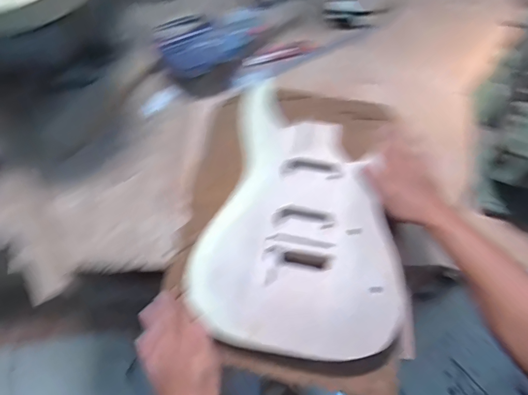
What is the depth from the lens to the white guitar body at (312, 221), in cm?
62.2
